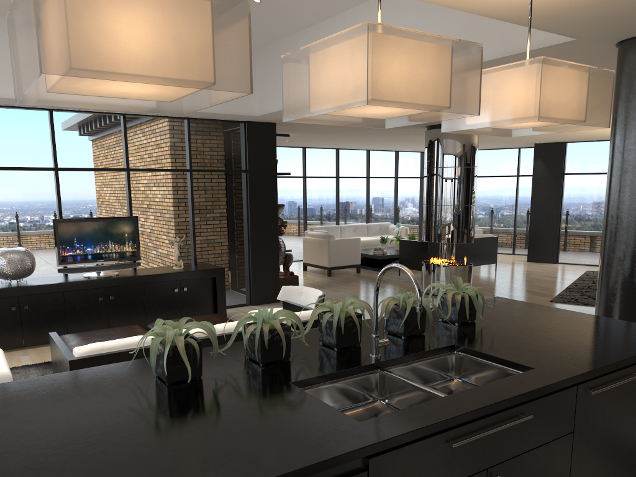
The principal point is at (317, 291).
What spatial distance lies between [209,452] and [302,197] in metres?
12.2

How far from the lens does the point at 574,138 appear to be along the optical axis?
11270 millimetres

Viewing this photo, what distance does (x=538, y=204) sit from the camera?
12.7 metres

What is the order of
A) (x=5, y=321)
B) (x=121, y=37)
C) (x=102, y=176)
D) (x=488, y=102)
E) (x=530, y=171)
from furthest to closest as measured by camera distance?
(x=530, y=171) > (x=102, y=176) > (x=5, y=321) > (x=488, y=102) > (x=121, y=37)

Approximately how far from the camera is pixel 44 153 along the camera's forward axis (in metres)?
6.64

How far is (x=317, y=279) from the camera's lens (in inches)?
427

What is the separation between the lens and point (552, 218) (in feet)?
41.2

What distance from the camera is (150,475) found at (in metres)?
1.39

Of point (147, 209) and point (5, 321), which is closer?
point (5, 321)

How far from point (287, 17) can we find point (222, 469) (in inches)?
228

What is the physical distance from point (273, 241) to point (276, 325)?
6339 millimetres

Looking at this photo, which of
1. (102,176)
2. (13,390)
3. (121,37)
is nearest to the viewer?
(121,37)

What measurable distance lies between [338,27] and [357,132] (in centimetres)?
404

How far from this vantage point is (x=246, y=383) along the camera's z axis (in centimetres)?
203

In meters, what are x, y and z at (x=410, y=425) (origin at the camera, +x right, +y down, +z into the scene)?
(0.28, 0.41, 1.67)

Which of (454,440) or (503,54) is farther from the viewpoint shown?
(503,54)

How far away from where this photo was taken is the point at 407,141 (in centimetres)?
1170

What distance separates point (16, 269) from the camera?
6.05m

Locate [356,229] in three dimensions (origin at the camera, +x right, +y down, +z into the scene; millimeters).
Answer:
(972, -1567, 13957)

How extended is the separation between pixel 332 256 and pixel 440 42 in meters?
9.18

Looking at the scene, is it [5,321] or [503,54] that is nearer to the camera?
[503,54]

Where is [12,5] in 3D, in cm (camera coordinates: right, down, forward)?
(-84, -79, 151)

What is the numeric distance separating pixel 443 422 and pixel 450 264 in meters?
7.52
